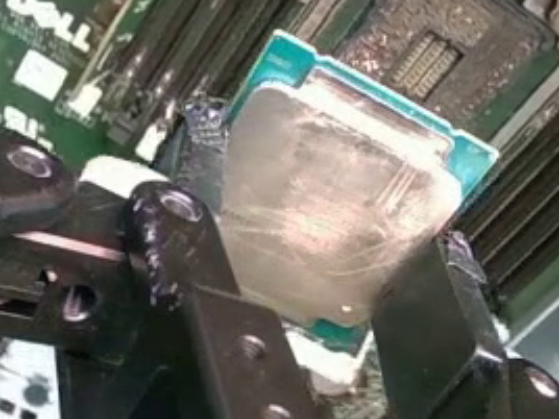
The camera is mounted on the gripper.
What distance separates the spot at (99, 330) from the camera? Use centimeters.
10.7
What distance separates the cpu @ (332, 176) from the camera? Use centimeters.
14.2
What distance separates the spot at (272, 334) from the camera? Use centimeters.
9.0
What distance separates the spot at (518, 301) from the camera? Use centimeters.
29.6
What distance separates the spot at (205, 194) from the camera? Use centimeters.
12.7
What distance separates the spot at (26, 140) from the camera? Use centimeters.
10.8
